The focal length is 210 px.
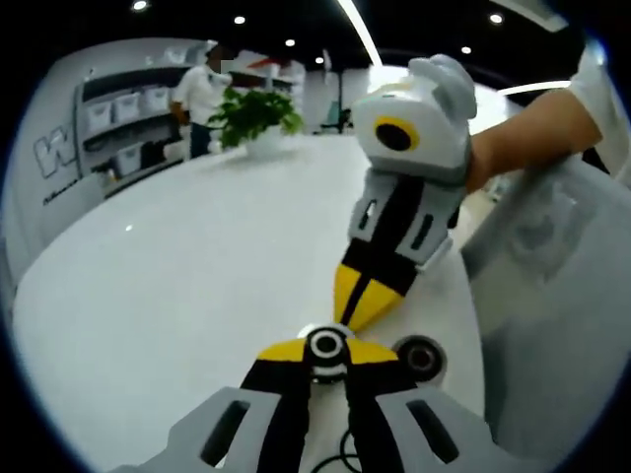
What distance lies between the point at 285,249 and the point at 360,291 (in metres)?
0.122

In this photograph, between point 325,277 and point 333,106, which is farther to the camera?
point 333,106

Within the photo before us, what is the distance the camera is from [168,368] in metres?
0.108

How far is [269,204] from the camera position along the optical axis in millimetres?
357

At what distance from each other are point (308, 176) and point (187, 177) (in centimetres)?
44.5

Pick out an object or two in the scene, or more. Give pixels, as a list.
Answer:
- light strip (362, 33)
- shelves (123, 109)

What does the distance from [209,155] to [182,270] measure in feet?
3.576

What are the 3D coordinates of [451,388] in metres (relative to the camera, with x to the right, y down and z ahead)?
(0.092, 0.104, 0.100)

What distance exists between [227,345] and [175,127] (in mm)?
2807

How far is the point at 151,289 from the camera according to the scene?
0.176 metres

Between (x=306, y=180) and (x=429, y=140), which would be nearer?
(x=429, y=140)

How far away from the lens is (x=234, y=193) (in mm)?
413

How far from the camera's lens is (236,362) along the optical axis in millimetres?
125

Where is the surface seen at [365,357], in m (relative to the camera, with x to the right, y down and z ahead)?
(0.020, 0.053, 0.086)

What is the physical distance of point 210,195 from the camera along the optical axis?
1.357 feet

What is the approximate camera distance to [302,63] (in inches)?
127.32

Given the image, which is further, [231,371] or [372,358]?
[231,371]

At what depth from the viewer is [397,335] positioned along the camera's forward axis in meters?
0.146
